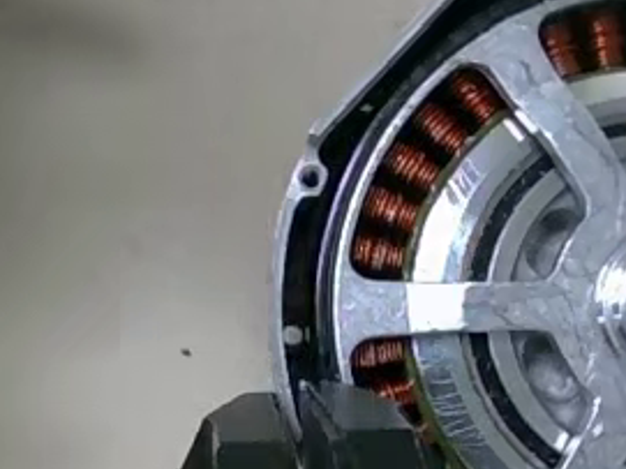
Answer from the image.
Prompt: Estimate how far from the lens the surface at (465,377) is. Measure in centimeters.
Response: 11.4

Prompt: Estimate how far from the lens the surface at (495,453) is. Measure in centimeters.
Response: 11.2

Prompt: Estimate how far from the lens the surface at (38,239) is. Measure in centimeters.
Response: 14.7

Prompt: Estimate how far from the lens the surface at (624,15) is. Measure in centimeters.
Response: 12.4

